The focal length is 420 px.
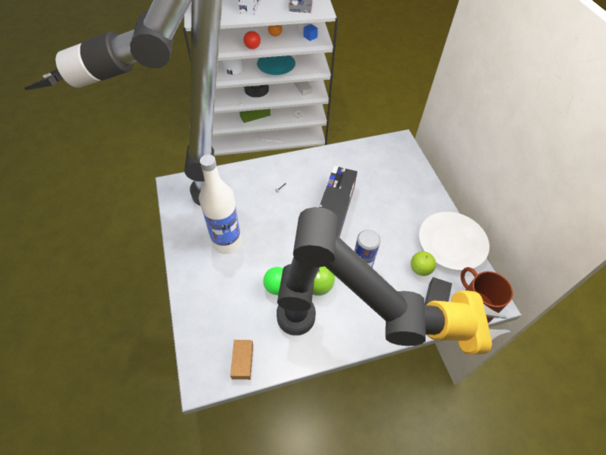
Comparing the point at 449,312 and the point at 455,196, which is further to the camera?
the point at 455,196

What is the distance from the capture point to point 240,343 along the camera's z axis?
913 mm

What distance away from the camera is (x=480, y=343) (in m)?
0.775

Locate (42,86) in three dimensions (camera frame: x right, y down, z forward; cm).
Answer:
(-49.2, -26.7, 80.2)

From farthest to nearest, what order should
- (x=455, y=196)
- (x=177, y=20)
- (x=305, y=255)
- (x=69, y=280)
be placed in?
1. (x=69, y=280)
2. (x=455, y=196)
3. (x=177, y=20)
4. (x=305, y=255)

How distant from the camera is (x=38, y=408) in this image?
1.450 metres

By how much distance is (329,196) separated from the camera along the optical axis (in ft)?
3.593

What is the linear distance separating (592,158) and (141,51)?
32.85 inches

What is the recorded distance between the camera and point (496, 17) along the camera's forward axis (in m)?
0.921

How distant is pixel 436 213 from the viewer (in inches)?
44.41

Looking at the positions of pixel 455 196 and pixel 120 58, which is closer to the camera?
pixel 120 58

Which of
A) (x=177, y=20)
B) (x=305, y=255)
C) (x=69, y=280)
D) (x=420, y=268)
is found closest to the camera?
(x=305, y=255)

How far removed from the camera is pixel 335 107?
2359 mm

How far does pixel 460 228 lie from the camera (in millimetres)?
1121

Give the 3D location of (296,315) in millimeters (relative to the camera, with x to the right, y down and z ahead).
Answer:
(-14, 186, 901)

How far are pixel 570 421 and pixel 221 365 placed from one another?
1.277 metres

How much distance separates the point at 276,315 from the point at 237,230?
0.227 m

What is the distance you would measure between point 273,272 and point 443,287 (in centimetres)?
39.9

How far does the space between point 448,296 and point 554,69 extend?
20.06 inches

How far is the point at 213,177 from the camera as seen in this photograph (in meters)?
0.870

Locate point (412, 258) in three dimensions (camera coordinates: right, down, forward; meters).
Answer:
(0.267, 0.075, 1.032)

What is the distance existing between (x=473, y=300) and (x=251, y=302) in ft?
1.595
